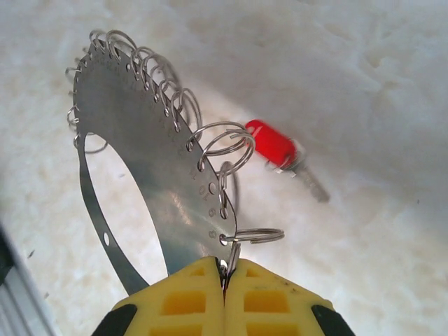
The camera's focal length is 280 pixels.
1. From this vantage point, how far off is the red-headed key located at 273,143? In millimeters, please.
I'd estimate 205 mm.
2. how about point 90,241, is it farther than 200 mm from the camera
yes
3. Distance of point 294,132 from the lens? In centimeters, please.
The camera is 20.4 cm from point 294,132.
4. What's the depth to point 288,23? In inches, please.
8.5 in from the camera.
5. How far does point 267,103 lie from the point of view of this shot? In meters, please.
About 0.216 m.
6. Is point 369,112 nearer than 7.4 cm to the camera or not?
no
